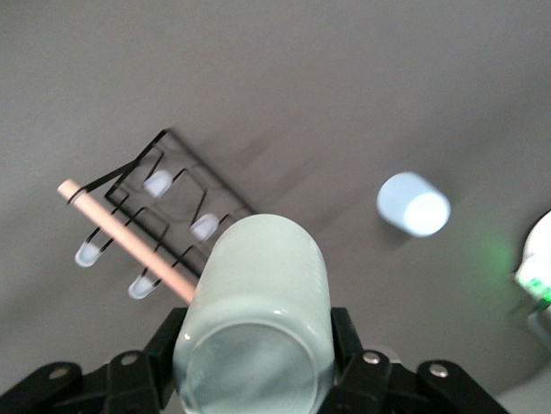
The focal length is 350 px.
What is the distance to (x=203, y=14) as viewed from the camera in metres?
0.434

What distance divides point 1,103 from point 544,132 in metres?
0.751

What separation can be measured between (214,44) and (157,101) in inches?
4.09

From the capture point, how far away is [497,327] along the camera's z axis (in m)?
0.599

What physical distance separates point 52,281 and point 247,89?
40.4cm

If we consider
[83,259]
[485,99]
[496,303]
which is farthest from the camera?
[496,303]

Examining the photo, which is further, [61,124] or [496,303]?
[496,303]

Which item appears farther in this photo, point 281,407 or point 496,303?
point 496,303

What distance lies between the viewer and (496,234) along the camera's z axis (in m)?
0.548

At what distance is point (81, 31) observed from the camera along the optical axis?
0.430 m

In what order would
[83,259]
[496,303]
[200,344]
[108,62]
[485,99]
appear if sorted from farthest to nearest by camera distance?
[496,303] > [485,99] > [108,62] > [83,259] > [200,344]

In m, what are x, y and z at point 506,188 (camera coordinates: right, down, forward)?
(0.351, -0.028, 0.528)

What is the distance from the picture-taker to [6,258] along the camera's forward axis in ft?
1.661

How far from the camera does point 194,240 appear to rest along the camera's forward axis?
0.517m

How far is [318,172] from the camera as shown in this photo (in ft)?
1.644

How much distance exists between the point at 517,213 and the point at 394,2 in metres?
0.366

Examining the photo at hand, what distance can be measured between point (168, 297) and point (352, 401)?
0.500 metres

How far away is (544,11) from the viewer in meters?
0.460

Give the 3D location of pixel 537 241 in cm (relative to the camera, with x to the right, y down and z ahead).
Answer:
(39.4, 5.2, 52.1)

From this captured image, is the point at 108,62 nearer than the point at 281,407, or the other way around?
the point at 281,407

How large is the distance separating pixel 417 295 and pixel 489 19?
412mm

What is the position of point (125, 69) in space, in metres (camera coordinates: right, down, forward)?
(-0.193, -0.177, 0.446)

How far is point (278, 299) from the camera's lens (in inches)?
4.61
